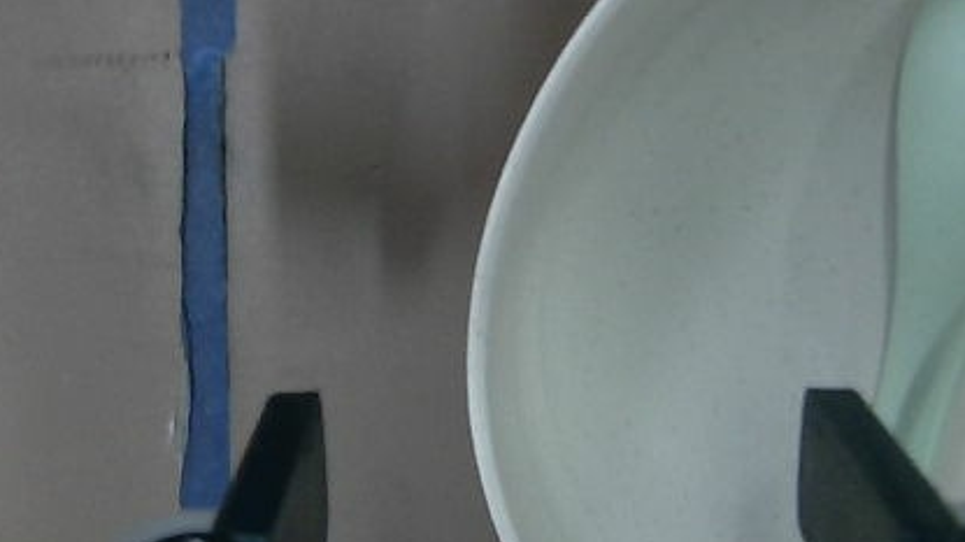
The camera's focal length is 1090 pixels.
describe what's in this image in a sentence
A wrist-camera view shows two dark gripper fingers over a pale round dish with a light green object on it, next to a blue strip on a grey-brown surface.
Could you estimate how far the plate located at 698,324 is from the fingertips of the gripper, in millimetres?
55
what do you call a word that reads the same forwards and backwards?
A palindrome
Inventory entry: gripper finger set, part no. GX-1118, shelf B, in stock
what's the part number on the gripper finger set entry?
The part number is GX-1118.
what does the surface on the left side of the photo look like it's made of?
Cardboard, by the look of it
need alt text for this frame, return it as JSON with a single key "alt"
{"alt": "Gripper fingers above a whitish dish holding a pale green item, with a strip of blue tape on the brownish surface beside it"}
